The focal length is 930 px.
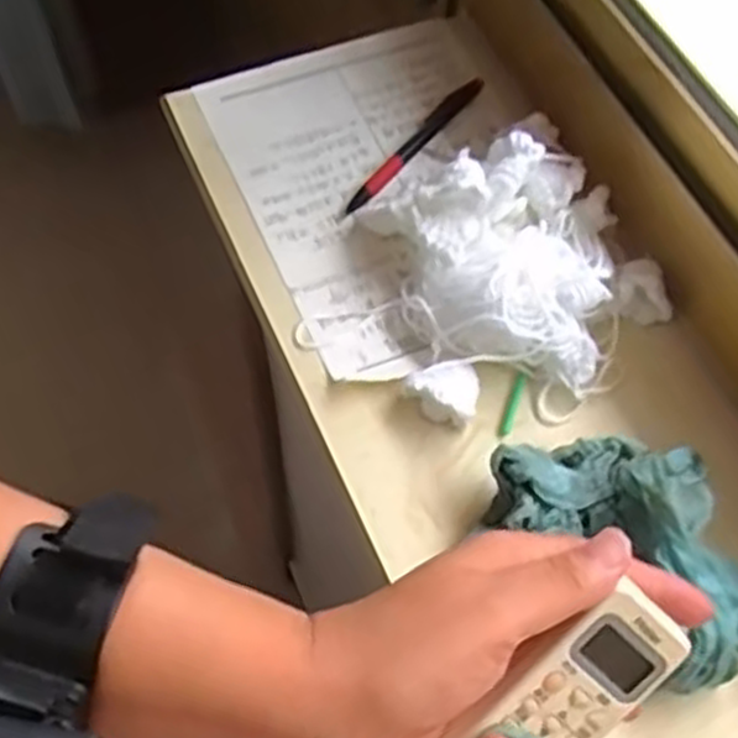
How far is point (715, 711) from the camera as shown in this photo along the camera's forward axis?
441mm

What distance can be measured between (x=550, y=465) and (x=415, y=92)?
0.296 m

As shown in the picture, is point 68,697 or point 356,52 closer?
point 68,697

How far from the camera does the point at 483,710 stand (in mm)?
309

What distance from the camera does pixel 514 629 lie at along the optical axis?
28.6 centimetres

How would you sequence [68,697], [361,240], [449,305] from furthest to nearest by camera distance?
[361,240], [449,305], [68,697]

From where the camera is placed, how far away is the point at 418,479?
0.487 m

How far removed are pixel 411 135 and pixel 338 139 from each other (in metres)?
0.048

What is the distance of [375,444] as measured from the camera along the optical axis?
0.497m

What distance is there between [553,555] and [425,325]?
0.767 feet

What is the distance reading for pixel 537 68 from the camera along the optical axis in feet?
2.223

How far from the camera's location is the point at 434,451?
49.4 cm

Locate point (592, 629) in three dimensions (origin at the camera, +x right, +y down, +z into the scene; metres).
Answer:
(0.073, 0.085, 0.306)

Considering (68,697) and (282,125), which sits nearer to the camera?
(68,697)

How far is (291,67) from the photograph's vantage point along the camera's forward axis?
2.062 feet

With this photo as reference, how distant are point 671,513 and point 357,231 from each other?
0.823 ft

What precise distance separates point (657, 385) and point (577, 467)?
3.65 inches

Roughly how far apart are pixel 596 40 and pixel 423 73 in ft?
0.400

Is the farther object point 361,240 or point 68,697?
point 361,240

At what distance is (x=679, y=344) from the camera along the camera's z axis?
0.545 metres

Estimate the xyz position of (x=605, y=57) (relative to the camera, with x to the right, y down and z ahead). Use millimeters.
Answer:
(148, -195, 574)

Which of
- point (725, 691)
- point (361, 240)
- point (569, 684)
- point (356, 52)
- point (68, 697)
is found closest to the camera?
point (68, 697)

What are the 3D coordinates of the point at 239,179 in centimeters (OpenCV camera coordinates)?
(-8.0, -11.7, 57.4)
